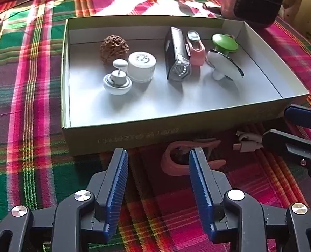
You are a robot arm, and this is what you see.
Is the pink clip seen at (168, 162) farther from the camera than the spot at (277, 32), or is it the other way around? the spot at (277, 32)
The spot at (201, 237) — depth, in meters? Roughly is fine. 0.13 m
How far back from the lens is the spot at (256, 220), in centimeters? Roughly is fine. 7 cm
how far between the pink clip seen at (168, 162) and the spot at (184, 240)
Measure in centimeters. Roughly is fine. 6 cm
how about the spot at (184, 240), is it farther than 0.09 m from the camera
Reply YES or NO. YES
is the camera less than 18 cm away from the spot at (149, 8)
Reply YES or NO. NO
